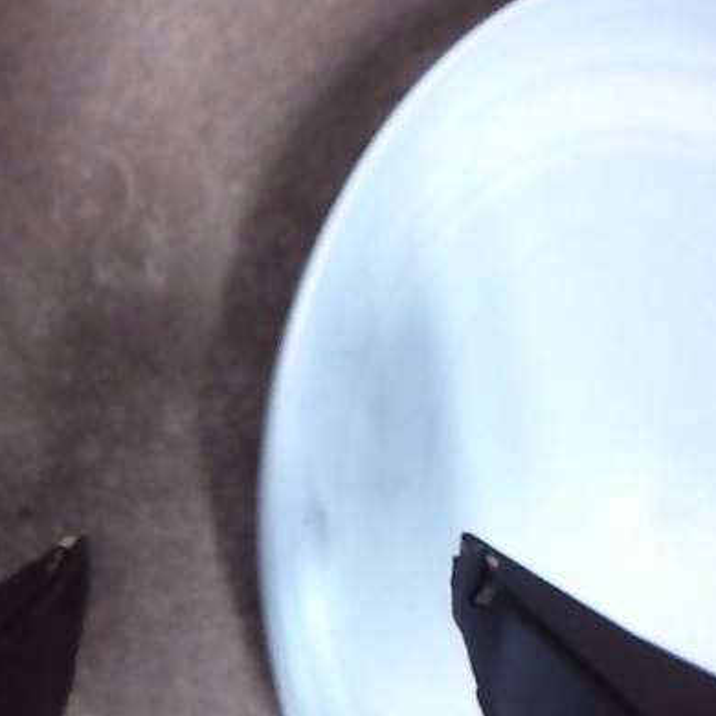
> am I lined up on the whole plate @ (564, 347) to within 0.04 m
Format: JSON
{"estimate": false}
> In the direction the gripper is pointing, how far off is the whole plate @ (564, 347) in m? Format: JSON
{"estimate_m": 0.050}
